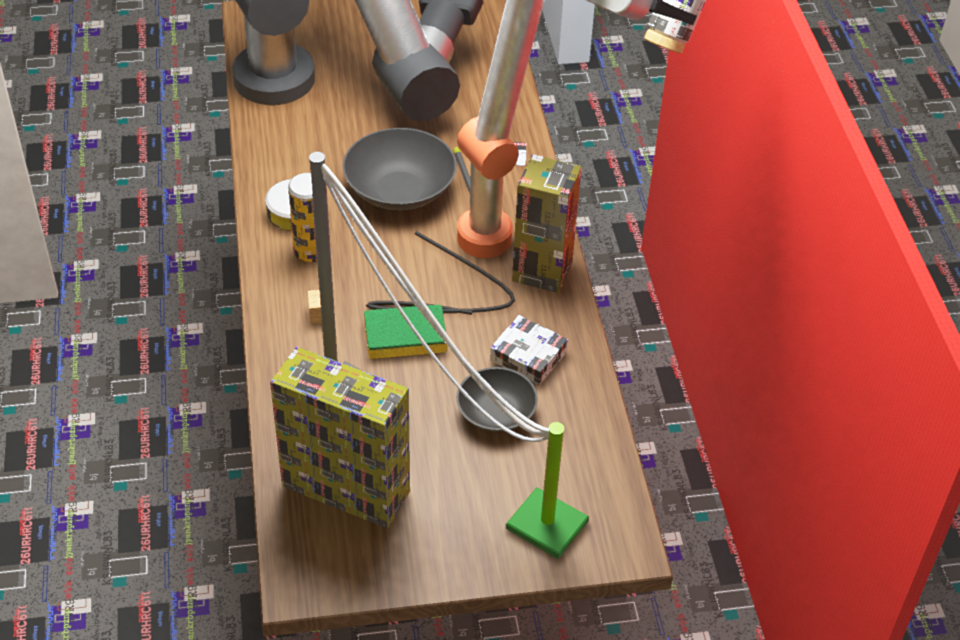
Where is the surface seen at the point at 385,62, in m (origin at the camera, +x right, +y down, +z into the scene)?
(-0.147, -0.400, 2.407)

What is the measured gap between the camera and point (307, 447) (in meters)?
1.906

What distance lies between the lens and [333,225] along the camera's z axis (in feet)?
7.640

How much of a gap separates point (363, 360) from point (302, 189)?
25.9 cm

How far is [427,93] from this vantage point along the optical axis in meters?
2.392

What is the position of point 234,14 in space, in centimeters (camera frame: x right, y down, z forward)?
(-42.5, -52.9, 268.1)

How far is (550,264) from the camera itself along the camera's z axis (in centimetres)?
220.7

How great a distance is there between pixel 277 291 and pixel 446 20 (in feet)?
1.789

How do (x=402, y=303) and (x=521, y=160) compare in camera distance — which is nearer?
(x=402, y=303)

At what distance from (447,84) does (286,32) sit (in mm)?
270

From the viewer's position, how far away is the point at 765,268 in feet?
8.145

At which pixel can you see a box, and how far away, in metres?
(545, 223), 2.153 metres

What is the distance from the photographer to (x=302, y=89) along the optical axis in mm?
2517

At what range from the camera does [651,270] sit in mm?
3261

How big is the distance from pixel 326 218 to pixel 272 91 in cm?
71.9

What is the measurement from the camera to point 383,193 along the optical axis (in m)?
2.374

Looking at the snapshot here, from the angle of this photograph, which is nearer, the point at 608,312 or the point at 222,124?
the point at 608,312

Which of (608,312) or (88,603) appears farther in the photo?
(608,312)
